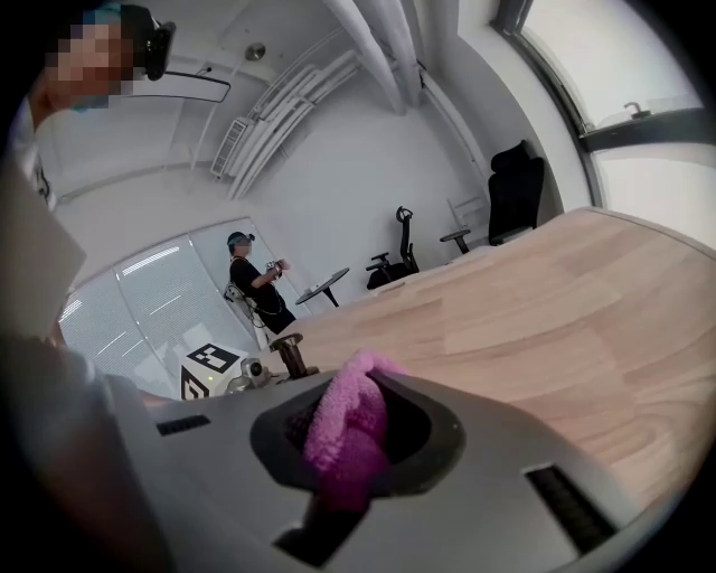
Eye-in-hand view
In the real scene, the point at (303,289) and the point at (260,213) are separated by 161 cm, point to point.
The point at (404,291) lies at roughly 48 cm from the camera.
Looking through the camera, the point at (453,281) is about 37 cm away.
Relative to the point at (452,143), the point at (260,213) is further back by 128 cm.
Going straight from the point at (298,210) to the point at (404,291) covers 250 cm.
The distance separating the point at (330,312) and the point at (453,281) is roughly 50 cm.
